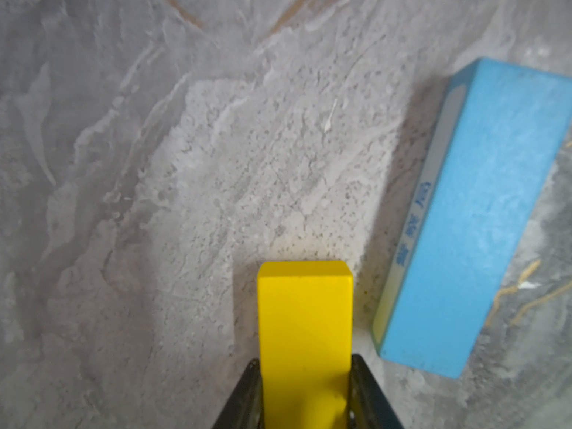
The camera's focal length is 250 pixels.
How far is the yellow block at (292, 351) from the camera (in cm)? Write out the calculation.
Real size ≈ 2.9 cm
Opposite edges: (260, 351), (350, 351)
Size in the image = 350 − 260 = 90 px
Depth = focal length × real size ÷ size in the image = 250 × 2.9 ÷ 90 = 8.1 cm
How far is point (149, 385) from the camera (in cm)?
10.7
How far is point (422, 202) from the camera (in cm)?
7.6
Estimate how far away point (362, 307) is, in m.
0.093
